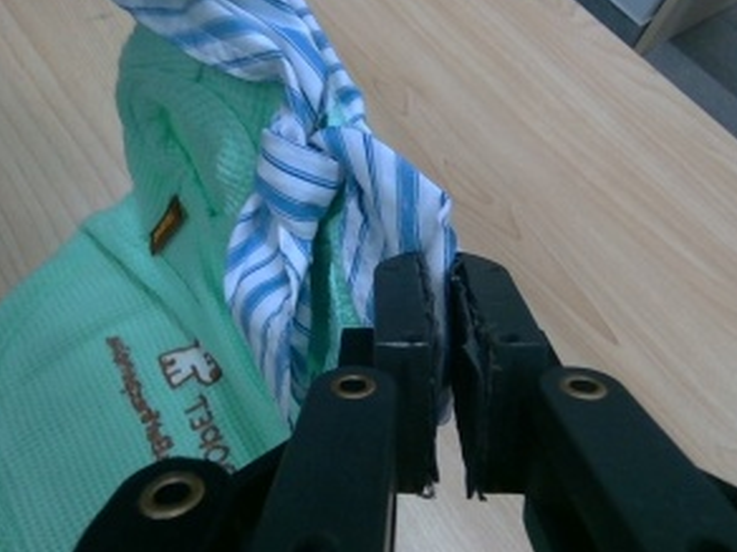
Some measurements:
### What's the z-distance of point (x=147, y=437) from the camera in centimetres?
21.1cm

### Can you estimate how far point (x=210, y=192) is from point (x=256, y=225) in centimetres?
6.0cm

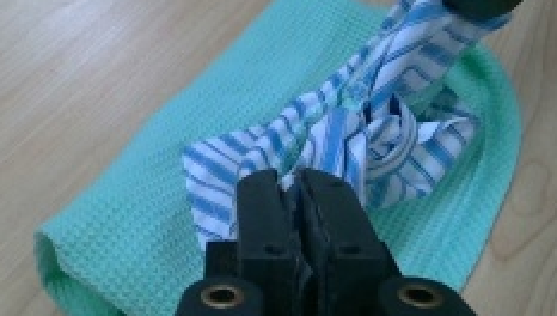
### What's the z-distance of point (x=13, y=247) from the camera in centimetres?
18.2cm

### Can you estimate how far point (x=13, y=247) is from point (x=536, y=293) in centimetres?
18.1cm

